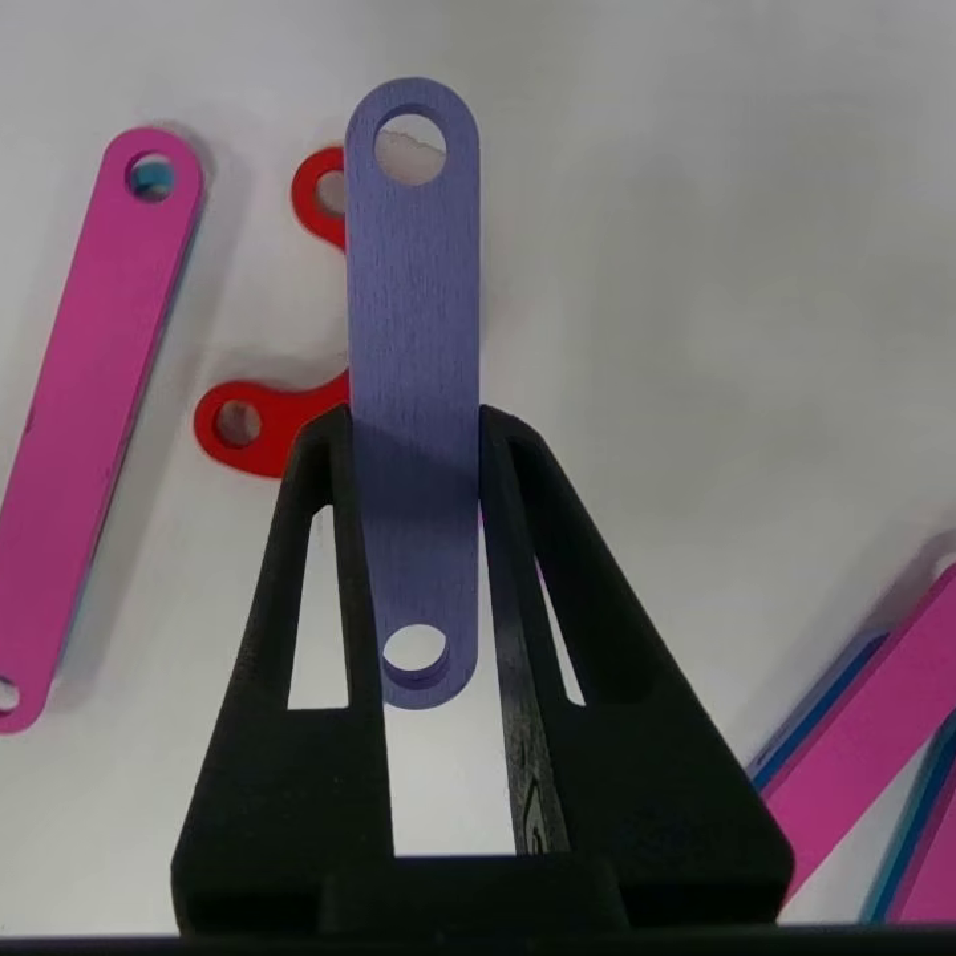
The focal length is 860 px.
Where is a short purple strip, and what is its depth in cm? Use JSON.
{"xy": [412, 291], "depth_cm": 12.3}
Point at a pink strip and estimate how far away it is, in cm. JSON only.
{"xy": [80, 426], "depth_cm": 17.4}
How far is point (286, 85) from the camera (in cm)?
17.2
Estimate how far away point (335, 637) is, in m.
0.192
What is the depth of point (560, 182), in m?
0.175
